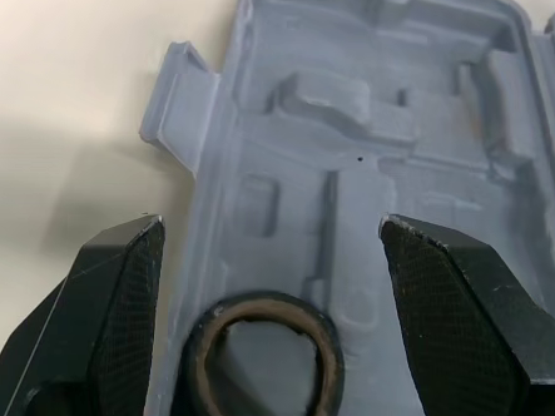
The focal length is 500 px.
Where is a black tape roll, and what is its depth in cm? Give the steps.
Pixel: (280, 307)
Endpoints: (186, 379), (343, 379)
Size in the image = 343 - 186 = 157 px
Physical size ≈ 4.1 cm
Distance from the camera = focal length * physical size / size in the image = 500 * 4.1 / 157 = 13.1 cm
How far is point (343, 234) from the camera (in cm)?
15.1
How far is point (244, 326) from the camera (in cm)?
13.3
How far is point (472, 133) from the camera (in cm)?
17.9
